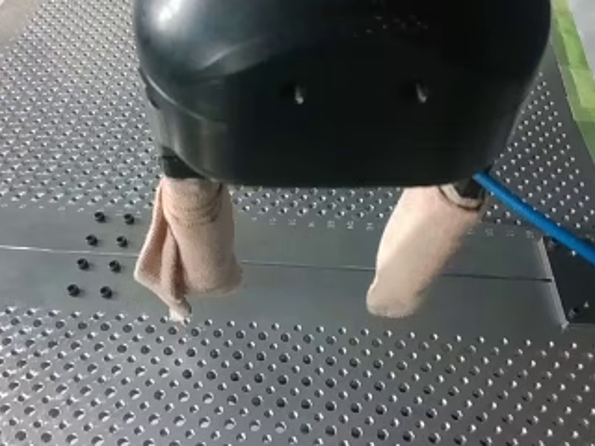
Q1. Judging from the image, how far is the point at (34, 41) from the point at (571, 93) in cm?
A1. Roughly 71.3 cm.

Q2. What's the distance from my viewpoint to the point at (244, 376) in cm?
A2. About 46.7 cm from the camera.

Q3. the camera and the point at (432, 385) less than 20 cm apart? Yes or no?
A3. No

Q4. Calculate the distance from the point at (45, 84) to the point at (2, 417). Answer in cm.
A4. I get 44.1 cm.

Q5. what depth is the point at (45, 84) at
Answer in cm.
A5. Its depth is about 71.6 cm.

Q6. How far does the camera sit from the point at (2, 417) in cm?
A6. Its depth is about 43.6 cm.

Q7. Who's farther from the camera here, the point at (34, 41) or the point at (534, 277)?
A7. The point at (34, 41) is further away.

